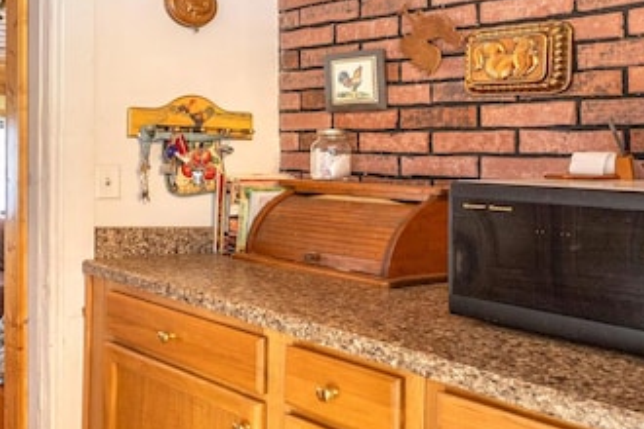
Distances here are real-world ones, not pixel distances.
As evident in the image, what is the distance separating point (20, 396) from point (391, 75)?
1.45 meters

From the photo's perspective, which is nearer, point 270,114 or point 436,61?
point 436,61

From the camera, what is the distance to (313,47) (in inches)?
99.2

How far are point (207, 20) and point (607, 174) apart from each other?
1.32 metres

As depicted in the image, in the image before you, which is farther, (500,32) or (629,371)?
(500,32)

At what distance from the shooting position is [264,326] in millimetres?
1658

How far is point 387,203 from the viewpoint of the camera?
203cm

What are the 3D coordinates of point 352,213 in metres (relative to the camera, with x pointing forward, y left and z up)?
(2.04, -0.07, 0.00)

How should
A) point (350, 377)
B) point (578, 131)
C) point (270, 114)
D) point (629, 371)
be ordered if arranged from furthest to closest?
point (270, 114) → point (578, 131) → point (350, 377) → point (629, 371)

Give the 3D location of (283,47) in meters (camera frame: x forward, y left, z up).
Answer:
(2.64, 0.12, 0.54)

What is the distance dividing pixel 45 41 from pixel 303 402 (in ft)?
4.14

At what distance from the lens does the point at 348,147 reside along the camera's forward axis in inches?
93.0

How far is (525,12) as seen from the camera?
192 cm

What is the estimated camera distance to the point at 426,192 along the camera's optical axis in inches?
76.7

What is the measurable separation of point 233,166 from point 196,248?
288 millimetres

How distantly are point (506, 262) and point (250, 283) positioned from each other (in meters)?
0.67

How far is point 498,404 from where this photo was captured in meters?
1.23

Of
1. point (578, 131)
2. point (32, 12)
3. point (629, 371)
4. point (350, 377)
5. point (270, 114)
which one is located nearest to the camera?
point (629, 371)

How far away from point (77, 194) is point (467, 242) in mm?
1199

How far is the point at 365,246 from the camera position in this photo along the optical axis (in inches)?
75.9

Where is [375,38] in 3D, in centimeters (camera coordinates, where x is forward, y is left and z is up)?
(230, -15, 50)

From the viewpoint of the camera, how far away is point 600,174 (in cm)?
167

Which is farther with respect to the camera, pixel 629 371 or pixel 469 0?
pixel 469 0
